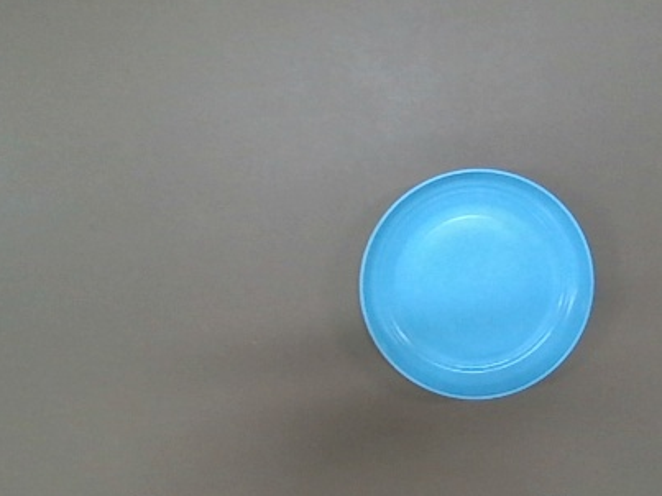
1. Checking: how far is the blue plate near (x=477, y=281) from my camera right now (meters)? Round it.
~0.56 meters
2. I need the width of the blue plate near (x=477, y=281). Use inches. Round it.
~8 inches
